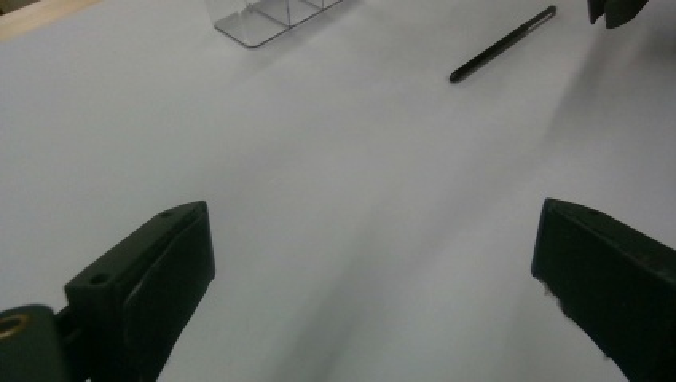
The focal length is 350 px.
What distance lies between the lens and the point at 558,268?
0.277 ft

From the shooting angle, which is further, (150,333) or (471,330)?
(471,330)

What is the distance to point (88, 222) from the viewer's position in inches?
7.49

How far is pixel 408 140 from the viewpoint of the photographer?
0.742 feet

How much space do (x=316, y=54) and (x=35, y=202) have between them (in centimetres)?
21.2

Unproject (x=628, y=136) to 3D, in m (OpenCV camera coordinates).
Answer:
(0.195, -0.037, 0.230)

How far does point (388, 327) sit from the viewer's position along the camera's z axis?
159 mm

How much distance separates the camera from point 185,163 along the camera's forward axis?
21.5 centimetres

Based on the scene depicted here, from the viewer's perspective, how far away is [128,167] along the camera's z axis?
0.696ft

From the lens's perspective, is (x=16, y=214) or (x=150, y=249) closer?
(x=150, y=249)

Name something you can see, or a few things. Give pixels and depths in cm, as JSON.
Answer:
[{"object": "table", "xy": [319, 159], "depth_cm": 21.6}]

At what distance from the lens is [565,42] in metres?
0.29

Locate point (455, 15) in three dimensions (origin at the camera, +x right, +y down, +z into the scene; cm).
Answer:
(10.7, -16.2, 31.5)

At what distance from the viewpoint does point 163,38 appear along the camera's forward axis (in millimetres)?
291

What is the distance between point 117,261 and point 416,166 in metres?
0.18

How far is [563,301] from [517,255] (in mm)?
104

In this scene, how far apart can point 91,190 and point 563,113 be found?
31.2 cm

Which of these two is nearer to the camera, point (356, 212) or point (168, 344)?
point (168, 344)
